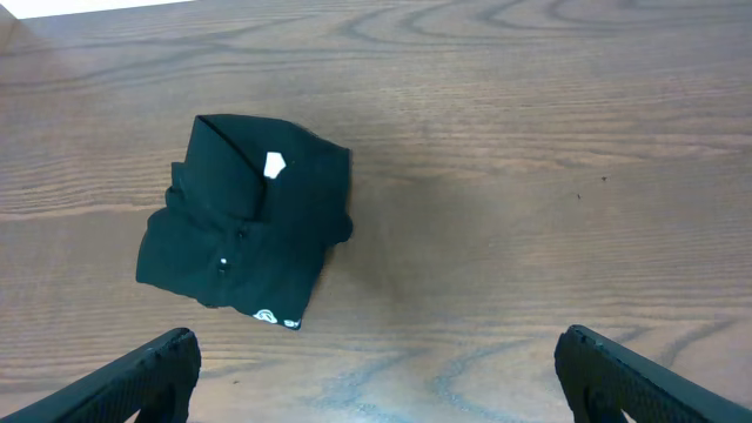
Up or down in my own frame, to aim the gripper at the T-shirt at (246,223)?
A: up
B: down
B
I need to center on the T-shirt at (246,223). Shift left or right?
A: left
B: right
A
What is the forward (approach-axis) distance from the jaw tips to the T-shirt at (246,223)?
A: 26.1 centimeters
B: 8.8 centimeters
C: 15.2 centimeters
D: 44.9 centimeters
A
